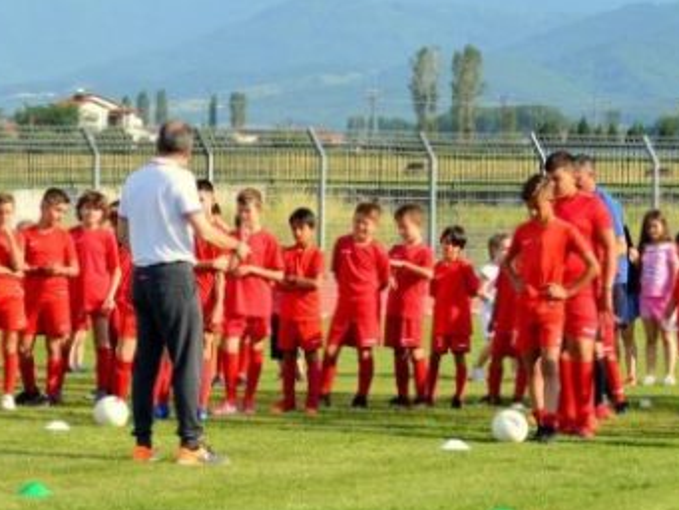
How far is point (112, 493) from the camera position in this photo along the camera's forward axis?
13.8 meters

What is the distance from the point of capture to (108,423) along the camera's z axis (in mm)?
17914

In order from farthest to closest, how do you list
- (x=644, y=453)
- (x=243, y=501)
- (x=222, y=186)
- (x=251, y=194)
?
(x=222, y=186) > (x=251, y=194) > (x=644, y=453) > (x=243, y=501)

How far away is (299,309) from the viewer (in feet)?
64.7

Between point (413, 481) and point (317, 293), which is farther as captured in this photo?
point (317, 293)

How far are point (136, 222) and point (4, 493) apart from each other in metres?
2.31

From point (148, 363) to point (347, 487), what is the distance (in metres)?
1.93

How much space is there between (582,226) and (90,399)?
5129 mm

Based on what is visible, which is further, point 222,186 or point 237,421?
point 222,186

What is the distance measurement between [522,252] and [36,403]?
15.6 feet

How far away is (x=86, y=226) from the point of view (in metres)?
19.8

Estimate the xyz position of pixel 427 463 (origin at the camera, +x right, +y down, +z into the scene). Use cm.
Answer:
(55, 132, 1563)

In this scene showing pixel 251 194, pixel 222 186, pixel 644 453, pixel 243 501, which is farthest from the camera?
pixel 222 186

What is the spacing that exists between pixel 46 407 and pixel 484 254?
2177cm

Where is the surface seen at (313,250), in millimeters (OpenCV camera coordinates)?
(-207, -40, 19720)

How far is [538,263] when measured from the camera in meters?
17.3

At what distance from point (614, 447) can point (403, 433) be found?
173 centimetres

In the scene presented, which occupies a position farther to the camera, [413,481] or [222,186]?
[222,186]

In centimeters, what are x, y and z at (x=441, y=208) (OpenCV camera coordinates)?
(173, -80, 4209)

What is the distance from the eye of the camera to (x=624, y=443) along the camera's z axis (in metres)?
17.1

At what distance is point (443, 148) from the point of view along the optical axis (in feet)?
133

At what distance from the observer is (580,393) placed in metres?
17.4

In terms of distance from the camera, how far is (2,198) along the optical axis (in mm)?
19950
